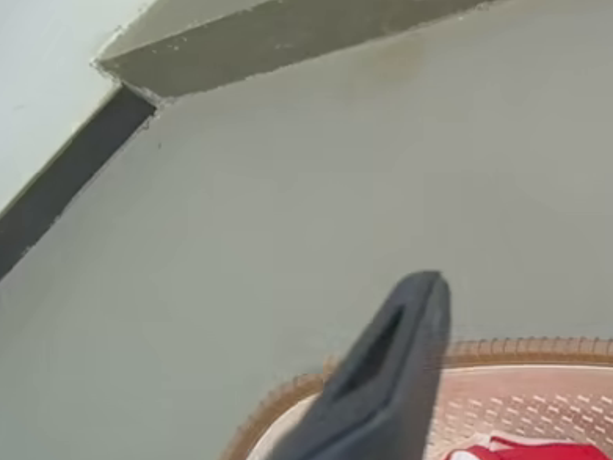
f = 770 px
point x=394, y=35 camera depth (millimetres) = 719
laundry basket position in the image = x=588, y=402
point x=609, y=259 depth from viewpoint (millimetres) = 457
